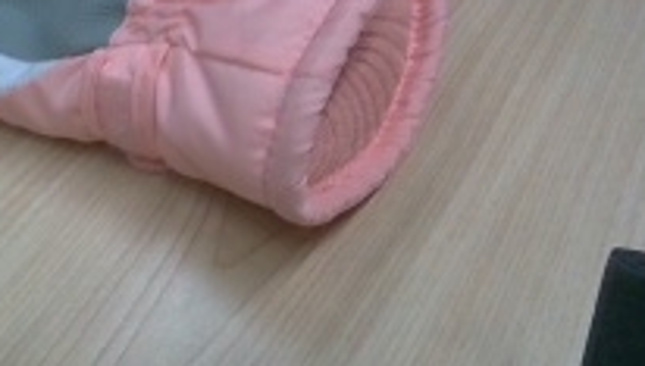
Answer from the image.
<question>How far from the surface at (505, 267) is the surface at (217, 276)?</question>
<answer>Approx. 6.4cm</answer>
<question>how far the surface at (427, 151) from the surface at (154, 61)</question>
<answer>Approx. 7.4cm</answer>
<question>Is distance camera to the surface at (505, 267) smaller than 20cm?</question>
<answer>Yes</answer>
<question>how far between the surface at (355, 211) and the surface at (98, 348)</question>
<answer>Approx. 7.0cm</answer>
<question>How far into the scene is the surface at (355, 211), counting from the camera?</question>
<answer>Approx. 17.0cm</answer>
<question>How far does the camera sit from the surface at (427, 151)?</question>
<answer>Approx. 18.6cm</answer>
